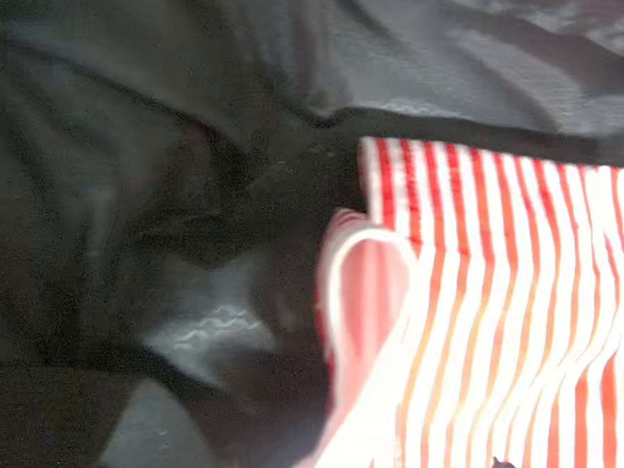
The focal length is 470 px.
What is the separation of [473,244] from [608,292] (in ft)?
0.17

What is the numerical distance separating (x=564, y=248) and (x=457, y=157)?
0.157 feet

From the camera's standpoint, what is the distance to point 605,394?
161 millimetres

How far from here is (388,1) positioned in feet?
0.37

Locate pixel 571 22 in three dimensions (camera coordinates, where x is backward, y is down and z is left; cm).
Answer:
(-11.4, -5.2, -6.8)

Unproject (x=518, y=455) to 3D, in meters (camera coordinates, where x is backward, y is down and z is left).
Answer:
(-0.161, 0.073, -0.073)

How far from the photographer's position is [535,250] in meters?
0.15

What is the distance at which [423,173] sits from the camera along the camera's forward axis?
0.15 metres

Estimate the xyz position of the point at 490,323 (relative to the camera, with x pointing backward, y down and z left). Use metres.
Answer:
(-0.153, 0.028, -0.060)

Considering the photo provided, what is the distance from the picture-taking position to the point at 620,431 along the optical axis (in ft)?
0.52

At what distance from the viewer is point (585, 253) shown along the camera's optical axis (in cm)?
15.2

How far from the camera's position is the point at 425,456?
0.16 meters

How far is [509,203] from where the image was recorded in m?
0.15

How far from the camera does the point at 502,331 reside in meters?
0.15

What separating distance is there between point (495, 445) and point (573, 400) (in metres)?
0.03

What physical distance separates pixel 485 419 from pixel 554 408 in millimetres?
27
